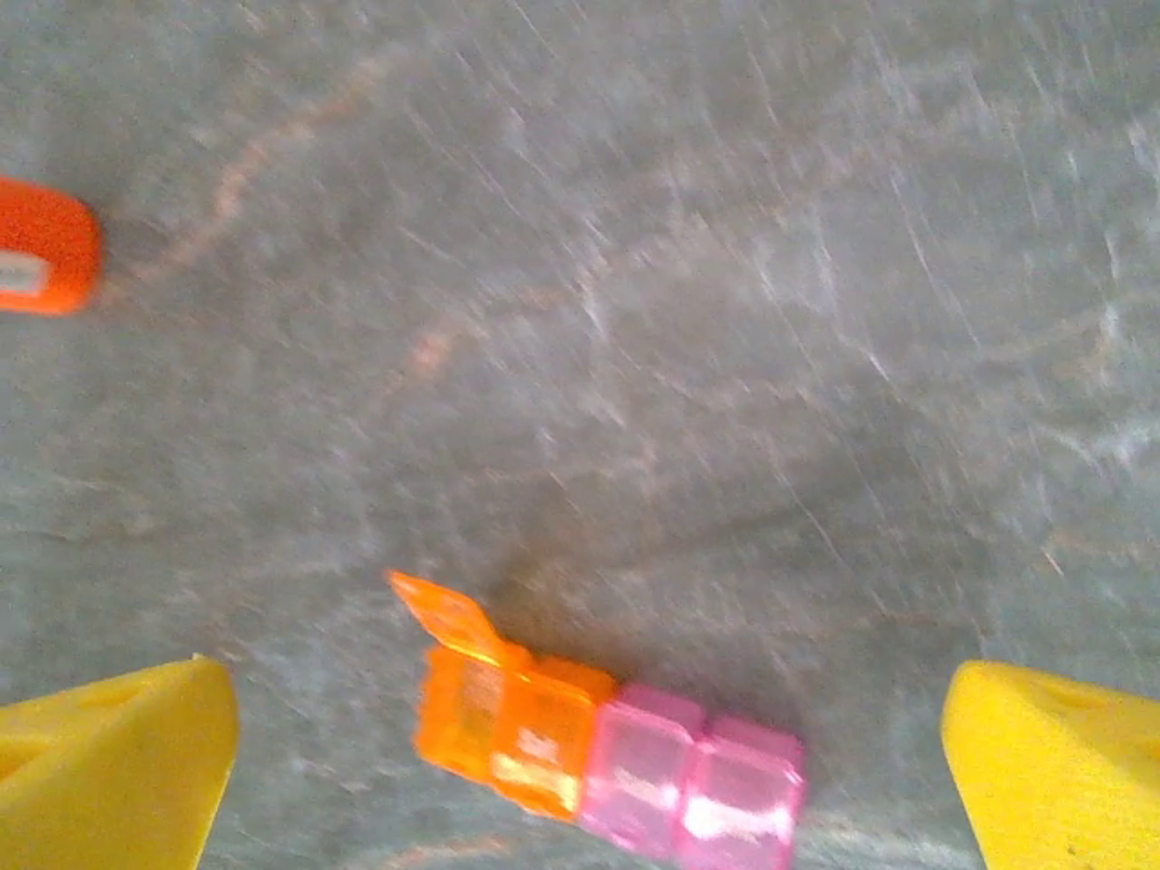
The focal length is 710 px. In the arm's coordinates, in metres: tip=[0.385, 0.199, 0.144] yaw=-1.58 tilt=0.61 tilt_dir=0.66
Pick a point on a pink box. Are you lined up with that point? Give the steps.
Pink box: pixel (646, 729)
Going straight down, the gripper lands at: (754, 554)
Gap right in the image ≈ -0.026 m
Gap up in the image ≈ -0.047 m
Image right, in the arm's axes = (cos(yaw), sin(yaw)) = (cos(-1.58), sin(-1.58)) = (-0.009, -1.000)
Image up, in the arm's axes = (-sin(yaw), cos(yaw)) = (1.000, -0.009)
Move = gap right × image right + gap up × image up = -0.026 × (-0.009, -1.000) + (-0.047) × (1.000, -0.009) = (-0.047, 0.026) m
Target = tip + move = (0.385, 0.199) + (-0.047, 0.026) = (0.338, 0.225) m
Length of the move = √((-0.047)² + 0.026²) = 0.054 m
Lined up (within 0.02 m)? 0.054 ≥ 0.02, so no
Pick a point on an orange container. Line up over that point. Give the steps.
Orange container: pixel (504, 716)
Going straight down, the gripper lands at: (754, 554)
Gap right in the image ≈ -0.070 m
Gap up in the image ≈ -0.051 m
Image right, in the arm's axes = (cos(yaw), sin(yaw)) = (cos(-1.58), sin(-1.58)) = (-0.009, -1.000)
Image up, in the arm's axes = (-sin(yaw), cos(yaw)) = (1.000, -0.009)
Move = gap right × image right + gap up × image up = -0.070 × (-0.009, -1.000) + (-0.051) × (1.000, -0.009) = (-0.050, 0.070) m
Target = tip + move = (0.385, 0.199) + (-0.050, 0.070) = (0.335, 0.269) m
Length of the move = √((-0.050)² + 0.070²) = 0.086 m
Lined up to begin with (within 0.02 m)? 0.086 ≥ 0.02, so no
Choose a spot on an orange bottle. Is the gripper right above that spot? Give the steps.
Orange bottle: pixel (49, 236)
Going straight down, the gripper lands at: (754, 554)
Gap right in the image ≈ -0.272 m
Gap up in the image ≈ 0.114 m
Image right, in the arm's axes = (cos(yaw), sin(yaw)) = (cos(-1.58), sin(-1.58)) = (-0.009, -1.000)
Image up, in the arm's axes = (-sin(yaw), cos(yaw)) = (1.000, -0.009)
Move = gap right × image right + gap up × image up = -0.272 × (-0.009, -1.000) + 0.114 × (1.000, -0.009) = (0.116, 0.271) m
Target = tip + move = (0.385, 0.199) + (0.116, 0.271) = (0.501, 0.470) m
Length of the move = √(0.116² + 0.271²) = 0.295 m
Lined up (within 0.02 m)? 0.295 ≥ 0.02, so no
